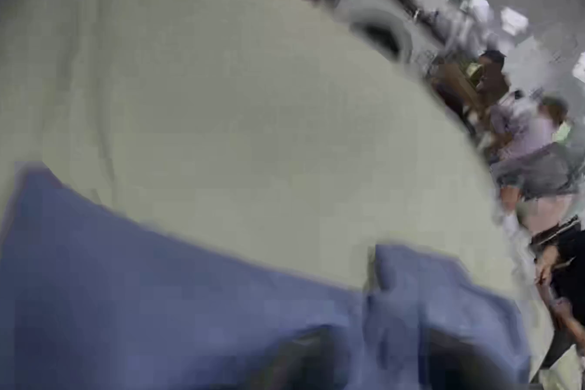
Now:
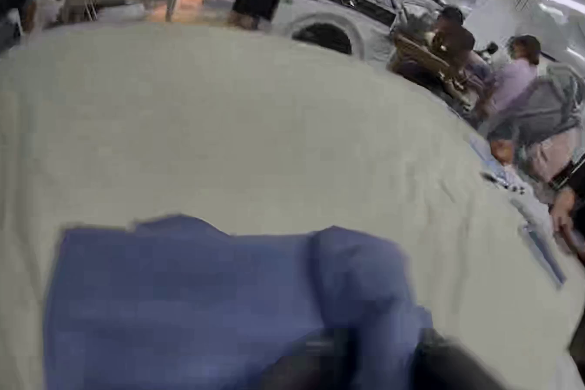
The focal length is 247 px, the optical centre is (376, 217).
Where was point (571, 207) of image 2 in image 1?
[553, 264]
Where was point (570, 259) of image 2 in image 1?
[543, 310]
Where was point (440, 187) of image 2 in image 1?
[466, 218]
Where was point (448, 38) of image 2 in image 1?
[488, 76]
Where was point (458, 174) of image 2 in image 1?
[477, 210]
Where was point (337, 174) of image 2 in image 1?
[408, 187]
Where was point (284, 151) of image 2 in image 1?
[373, 152]
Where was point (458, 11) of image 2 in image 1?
[502, 54]
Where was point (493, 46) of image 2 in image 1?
[520, 92]
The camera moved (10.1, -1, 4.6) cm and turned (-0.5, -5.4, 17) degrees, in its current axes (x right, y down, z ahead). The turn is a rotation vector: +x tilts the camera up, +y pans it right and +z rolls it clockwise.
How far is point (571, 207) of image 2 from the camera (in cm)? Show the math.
Match in image 1: (553, 264)
Lens distortion: too large to triangulate
Depth by eye ≈ 72.6 cm
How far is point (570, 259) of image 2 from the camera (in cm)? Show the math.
Match in image 1: (543, 310)
Lens distortion: too large to triangulate
Depth by eye ≈ 53.6 cm
